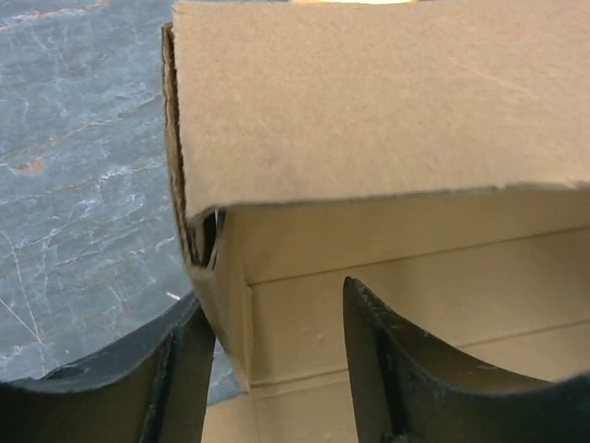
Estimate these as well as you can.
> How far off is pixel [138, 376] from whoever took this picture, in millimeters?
71 mm
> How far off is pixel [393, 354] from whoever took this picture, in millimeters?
86 mm
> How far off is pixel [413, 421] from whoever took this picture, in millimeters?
71 mm
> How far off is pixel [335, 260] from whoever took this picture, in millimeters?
239 mm
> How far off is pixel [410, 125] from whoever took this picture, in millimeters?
84 mm
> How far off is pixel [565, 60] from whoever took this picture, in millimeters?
99 mm
